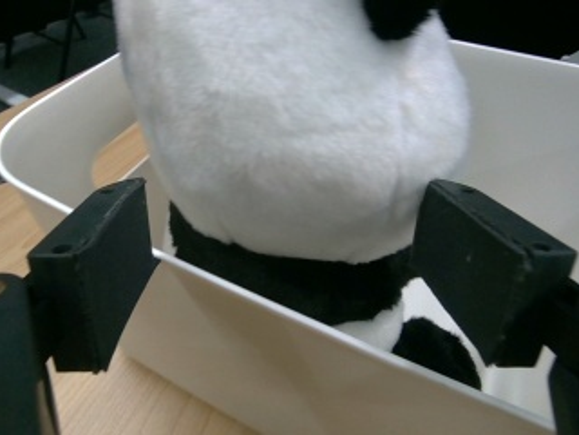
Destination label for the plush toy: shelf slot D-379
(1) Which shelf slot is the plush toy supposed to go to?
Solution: Slot D-379
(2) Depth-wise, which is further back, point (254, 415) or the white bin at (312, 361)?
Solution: point (254, 415)
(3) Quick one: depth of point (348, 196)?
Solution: roughly 10 cm
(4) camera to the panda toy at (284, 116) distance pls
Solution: roughly 10 cm
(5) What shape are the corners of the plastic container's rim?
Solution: Rounded
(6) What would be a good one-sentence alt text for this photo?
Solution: A black-and-white plush toy sits in a white plastic container on a wooden surface, between two dark gripper jaws.
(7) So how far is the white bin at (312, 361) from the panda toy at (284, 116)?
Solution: roughly 7 cm
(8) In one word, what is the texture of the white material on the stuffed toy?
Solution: Fluffy
